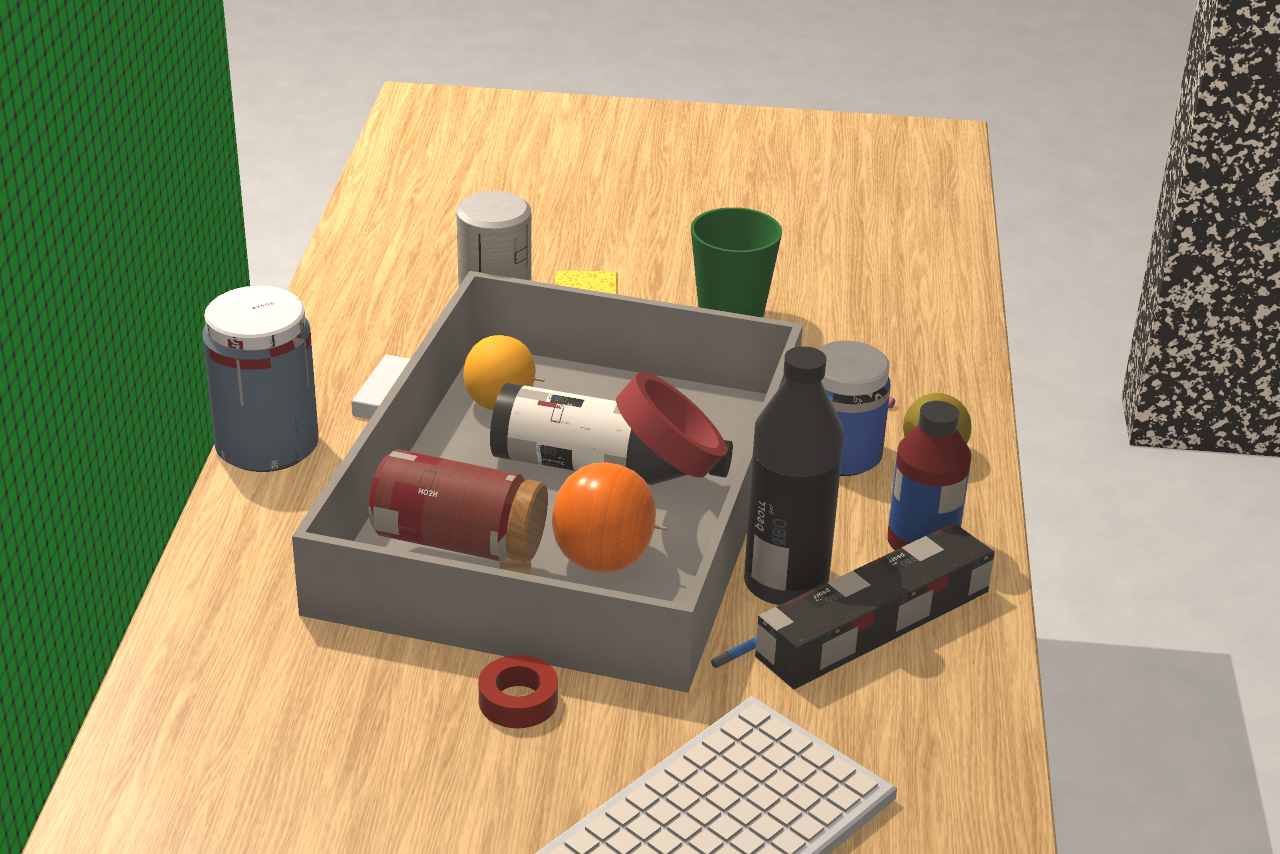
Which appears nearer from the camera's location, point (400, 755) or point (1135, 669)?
point (400, 755)

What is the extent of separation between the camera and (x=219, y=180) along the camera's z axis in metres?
2.31

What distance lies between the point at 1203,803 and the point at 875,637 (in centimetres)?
108.9

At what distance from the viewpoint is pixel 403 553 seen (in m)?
1.47

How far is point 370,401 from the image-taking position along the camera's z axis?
5.689 ft

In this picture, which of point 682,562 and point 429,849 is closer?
point 429,849

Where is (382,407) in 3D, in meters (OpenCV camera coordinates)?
(-0.205, -0.016, 1.623)

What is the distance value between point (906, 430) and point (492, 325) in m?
0.39

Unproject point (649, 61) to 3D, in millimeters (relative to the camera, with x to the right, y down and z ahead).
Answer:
(19, -737, 4113)

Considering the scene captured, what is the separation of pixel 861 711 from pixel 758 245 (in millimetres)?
558

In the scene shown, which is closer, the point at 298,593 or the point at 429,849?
the point at 429,849

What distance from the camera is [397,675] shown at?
58.01 inches

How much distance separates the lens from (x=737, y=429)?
5.700ft

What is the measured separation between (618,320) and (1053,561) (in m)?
1.21

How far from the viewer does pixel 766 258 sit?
1.81 meters

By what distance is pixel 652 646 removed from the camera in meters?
1.45

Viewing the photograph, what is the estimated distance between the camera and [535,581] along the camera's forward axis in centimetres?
144.7
